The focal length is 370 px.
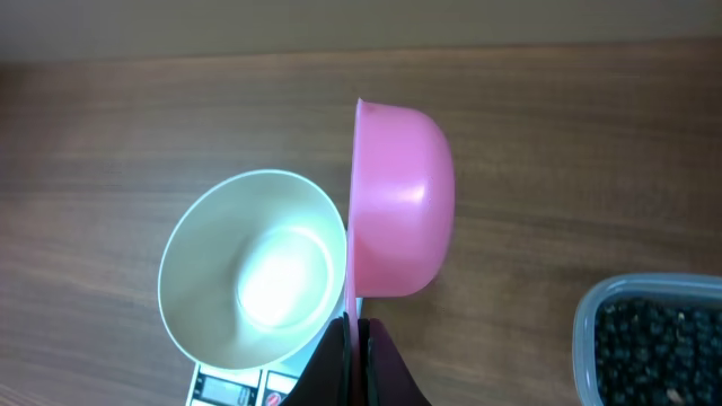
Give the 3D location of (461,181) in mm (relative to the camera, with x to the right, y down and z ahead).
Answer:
(113, -23, 394)

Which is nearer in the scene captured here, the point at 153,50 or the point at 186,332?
the point at 186,332

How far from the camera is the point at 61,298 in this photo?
454mm

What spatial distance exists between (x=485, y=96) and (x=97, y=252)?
1.724 ft

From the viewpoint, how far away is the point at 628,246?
33.0 centimetres

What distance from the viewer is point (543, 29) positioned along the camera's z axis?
419mm

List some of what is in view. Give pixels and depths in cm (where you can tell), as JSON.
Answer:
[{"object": "pink scoop", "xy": [402, 203], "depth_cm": 9.3}, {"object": "clear tub", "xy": [587, 316]}]

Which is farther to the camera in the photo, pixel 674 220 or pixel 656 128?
pixel 656 128

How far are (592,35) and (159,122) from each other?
1.913 ft

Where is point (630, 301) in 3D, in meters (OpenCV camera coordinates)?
(0.205, 0.075, 0.272)

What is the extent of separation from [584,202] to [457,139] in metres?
0.14

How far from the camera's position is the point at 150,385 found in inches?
15.02

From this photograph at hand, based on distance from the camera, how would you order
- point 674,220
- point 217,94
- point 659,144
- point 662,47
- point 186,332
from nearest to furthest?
point 186,332 → point 674,220 → point 659,144 → point 662,47 → point 217,94

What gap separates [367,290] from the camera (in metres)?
0.10

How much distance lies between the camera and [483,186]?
385 millimetres

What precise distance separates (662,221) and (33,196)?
0.80 meters

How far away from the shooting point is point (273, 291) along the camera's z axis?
1.160ft

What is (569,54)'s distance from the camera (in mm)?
424
